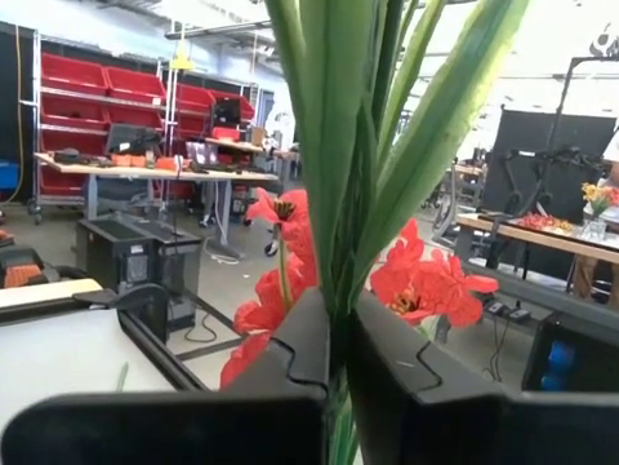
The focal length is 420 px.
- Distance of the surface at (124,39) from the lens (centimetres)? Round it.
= 434
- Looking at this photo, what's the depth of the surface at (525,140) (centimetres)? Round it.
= 323
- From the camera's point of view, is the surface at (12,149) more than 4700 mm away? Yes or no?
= No
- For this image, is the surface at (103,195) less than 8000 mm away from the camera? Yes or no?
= Yes
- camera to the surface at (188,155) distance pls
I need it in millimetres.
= 3632
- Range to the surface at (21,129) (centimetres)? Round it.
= 362
